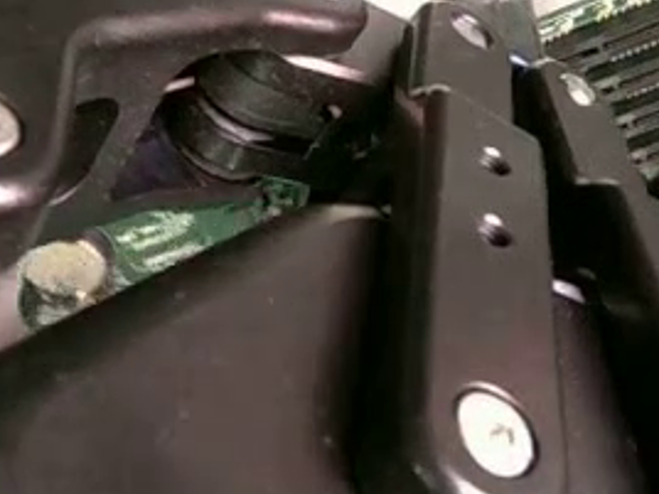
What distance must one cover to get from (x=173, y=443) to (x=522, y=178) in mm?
50

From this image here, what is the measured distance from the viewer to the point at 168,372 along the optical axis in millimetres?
70

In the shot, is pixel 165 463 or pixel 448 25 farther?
pixel 448 25

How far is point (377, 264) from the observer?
0.293 feet

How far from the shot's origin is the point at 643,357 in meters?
0.092

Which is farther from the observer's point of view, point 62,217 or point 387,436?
point 62,217

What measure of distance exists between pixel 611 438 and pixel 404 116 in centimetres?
4.3

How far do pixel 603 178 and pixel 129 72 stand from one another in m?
0.056

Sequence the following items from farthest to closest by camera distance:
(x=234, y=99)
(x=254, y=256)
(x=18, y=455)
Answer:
1. (x=234, y=99)
2. (x=254, y=256)
3. (x=18, y=455)

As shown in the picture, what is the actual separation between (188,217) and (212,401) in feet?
0.548

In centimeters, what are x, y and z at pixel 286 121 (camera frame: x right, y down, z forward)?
(-0.5, -1.5, 11.8)

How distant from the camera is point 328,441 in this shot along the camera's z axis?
0.072 m

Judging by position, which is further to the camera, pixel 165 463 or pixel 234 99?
pixel 234 99

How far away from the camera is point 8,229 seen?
7.5 cm

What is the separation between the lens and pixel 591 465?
8.2cm

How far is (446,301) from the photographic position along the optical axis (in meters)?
0.078

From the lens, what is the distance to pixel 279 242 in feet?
0.285

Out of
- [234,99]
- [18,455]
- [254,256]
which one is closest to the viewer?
[18,455]

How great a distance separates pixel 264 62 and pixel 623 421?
5.6cm

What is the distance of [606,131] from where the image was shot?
0.127 metres

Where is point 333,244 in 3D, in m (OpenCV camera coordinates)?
(0.000, 0.000, 0.089)

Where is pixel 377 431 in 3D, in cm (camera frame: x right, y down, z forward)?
(0.4, 1.3, 7.0)
